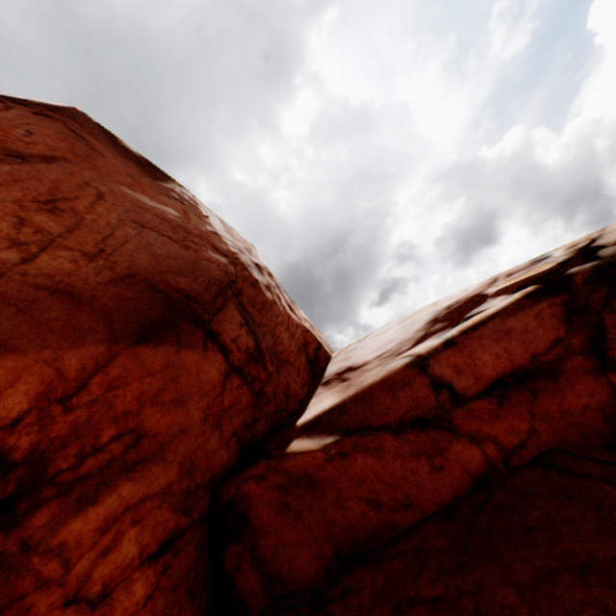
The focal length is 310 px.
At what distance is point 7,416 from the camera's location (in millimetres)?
3562

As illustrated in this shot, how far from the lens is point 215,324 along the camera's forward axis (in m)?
5.83

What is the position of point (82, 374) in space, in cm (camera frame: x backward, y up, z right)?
(-412, -90, -302)

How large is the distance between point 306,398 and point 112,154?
7.78 metres

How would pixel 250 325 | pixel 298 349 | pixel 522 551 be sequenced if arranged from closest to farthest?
pixel 522 551
pixel 250 325
pixel 298 349

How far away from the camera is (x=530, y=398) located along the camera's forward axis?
4.72 meters

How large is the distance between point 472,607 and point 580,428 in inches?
112

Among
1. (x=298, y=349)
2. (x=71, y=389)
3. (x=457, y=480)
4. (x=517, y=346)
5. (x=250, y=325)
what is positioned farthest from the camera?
(x=298, y=349)

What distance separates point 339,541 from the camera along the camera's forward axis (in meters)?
4.20

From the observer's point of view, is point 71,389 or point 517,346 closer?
point 71,389

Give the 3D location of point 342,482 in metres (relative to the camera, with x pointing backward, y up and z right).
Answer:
(-4.60, -2.61, 0.51)

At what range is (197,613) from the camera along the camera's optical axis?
4367 mm

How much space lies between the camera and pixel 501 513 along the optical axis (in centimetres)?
367

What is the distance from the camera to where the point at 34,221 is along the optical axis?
506 cm

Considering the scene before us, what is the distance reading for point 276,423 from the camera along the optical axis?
21.3 ft

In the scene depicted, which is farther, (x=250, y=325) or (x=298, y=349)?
(x=298, y=349)

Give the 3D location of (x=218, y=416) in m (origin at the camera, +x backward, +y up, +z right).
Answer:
(-5.55, -1.95, -1.62)

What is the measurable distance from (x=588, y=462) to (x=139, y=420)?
5.95 m

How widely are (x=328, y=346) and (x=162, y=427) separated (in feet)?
20.5

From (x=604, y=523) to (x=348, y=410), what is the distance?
3.45 meters

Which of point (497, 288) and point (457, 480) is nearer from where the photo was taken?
point (457, 480)

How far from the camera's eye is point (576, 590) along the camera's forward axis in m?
2.77

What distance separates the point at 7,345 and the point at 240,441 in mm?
3843
